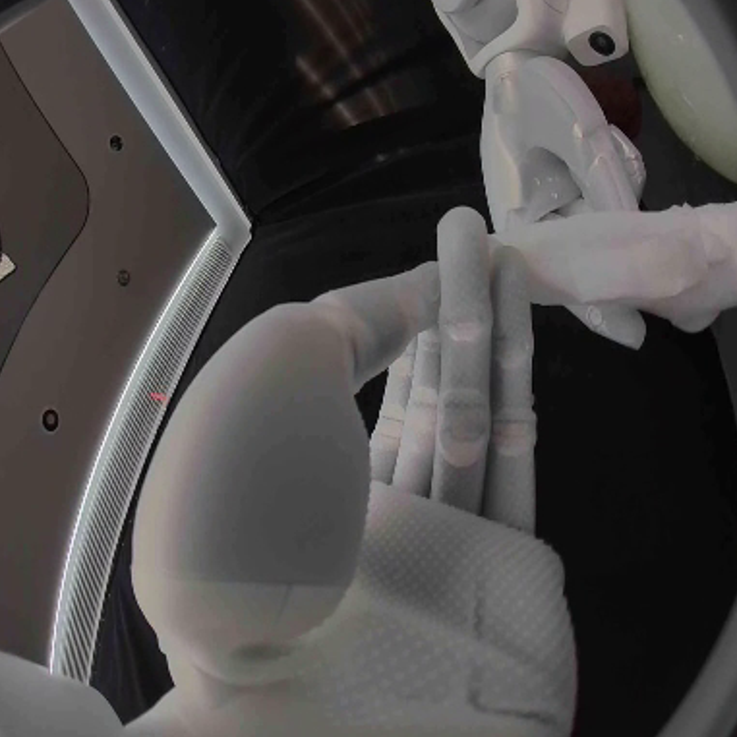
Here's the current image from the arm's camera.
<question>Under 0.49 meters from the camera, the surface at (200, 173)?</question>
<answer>no</answer>
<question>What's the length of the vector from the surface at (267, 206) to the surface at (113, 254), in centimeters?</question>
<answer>Looks like 89.5 centimeters.</answer>
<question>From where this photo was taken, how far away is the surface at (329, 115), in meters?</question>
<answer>It's 0.986 meters away.</answer>
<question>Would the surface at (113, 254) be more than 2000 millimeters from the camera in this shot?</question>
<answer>no</answer>
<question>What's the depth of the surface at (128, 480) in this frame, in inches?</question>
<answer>I'd say 30.8 inches.</answer>
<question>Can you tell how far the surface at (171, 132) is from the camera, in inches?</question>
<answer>35.0 inches, roughly.</answer>
